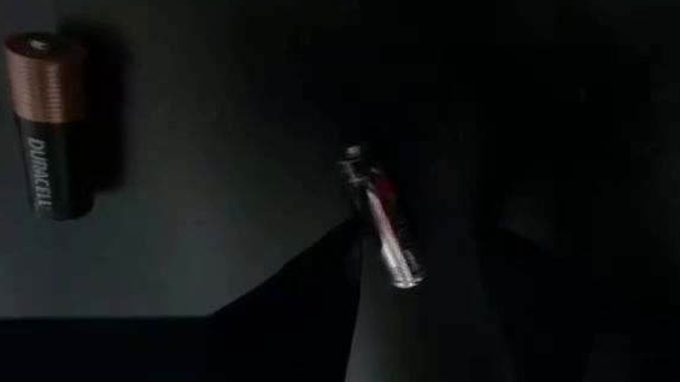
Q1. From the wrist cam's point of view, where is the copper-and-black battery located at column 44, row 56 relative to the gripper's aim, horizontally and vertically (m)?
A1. left 0.086; up 0.050

